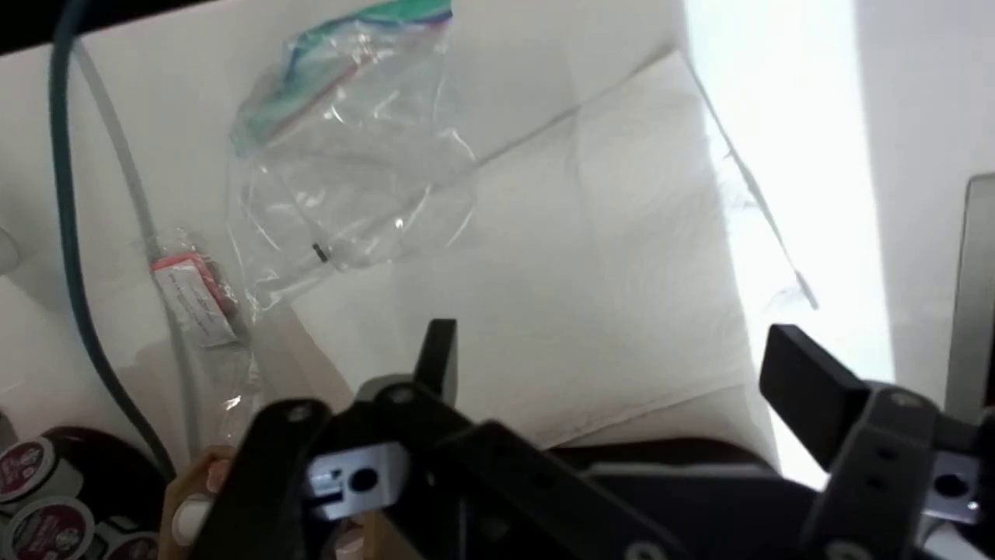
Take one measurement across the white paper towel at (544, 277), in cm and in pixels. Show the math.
Physical size ≈ 18.1 cm
Endpoints: (480, 168), (628, 417)
Size in pixels = √((628 − 480)² + (417 − 168)²) = 290 px
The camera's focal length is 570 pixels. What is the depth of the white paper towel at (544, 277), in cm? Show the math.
Distance from the camera = focal length × physical size ÷ size in pixels = 570 × 18.1 ÷ 290 = 35.6 cm
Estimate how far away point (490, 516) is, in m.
0.09
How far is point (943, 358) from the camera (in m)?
0.31
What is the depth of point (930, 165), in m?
0.27
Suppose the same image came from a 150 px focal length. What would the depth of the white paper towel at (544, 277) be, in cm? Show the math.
Distance from the camera = focal length × physical size ÷ size in pixels = 150 × 18.1 ÷ 290 = 9.4 cm
